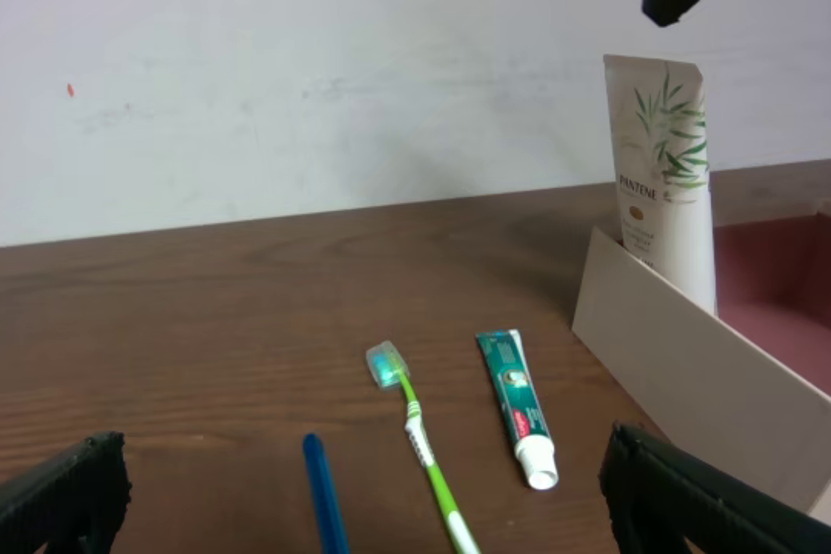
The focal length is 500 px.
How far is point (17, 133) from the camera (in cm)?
54.2
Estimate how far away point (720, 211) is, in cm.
56.9
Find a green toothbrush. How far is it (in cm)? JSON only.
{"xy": [387, 363], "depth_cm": 36.3}
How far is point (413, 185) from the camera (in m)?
0.633
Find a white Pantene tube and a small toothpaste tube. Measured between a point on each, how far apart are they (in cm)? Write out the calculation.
White Pantene tube: at (656, 106), depth: about 27.6 cm
Small toothpaste tube: at (502, 351), depth: about 35.6 cm
Offset in the image plane: about 16.0 cm
Depth offset = 35.6 - 27.6 = 8.0 cm
Total distance = sqrt(offset in the image plane^2 + depth offset^2) = sqrt(16.0^2 + 8.0^2) = 17.9 cm
